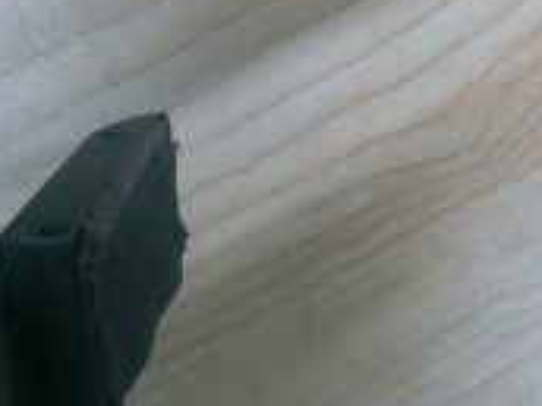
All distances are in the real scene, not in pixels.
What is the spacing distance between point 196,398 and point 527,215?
0.245 feet

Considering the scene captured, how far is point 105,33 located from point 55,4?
0.46 inches

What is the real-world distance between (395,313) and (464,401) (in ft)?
0.07

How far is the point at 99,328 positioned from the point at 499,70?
100 millimetres

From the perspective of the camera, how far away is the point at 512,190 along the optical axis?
136 millimetres

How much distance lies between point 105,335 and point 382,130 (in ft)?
0.25

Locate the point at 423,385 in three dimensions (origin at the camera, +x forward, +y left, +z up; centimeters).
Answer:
(13.2, -3.0, -3.6)

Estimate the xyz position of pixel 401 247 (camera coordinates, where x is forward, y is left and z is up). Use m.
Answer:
(0.135, -0.026, -0.009)

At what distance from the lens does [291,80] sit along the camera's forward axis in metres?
0.14

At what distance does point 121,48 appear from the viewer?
0.457 ft

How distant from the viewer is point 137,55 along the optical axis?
139 millimetres

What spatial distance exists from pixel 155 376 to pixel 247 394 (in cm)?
1.8

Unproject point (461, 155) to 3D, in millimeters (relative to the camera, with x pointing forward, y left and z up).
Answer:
(137, -39, 10)

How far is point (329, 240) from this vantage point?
0.443 feet

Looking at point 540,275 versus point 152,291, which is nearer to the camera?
point 152,291

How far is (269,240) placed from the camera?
5.31 inches

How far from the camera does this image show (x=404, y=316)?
13.4cm

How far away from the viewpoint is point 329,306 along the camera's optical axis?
0.439 feet

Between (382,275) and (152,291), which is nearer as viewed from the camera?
(152,291)

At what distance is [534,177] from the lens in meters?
0.14

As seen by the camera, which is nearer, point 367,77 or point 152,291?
point 152,291
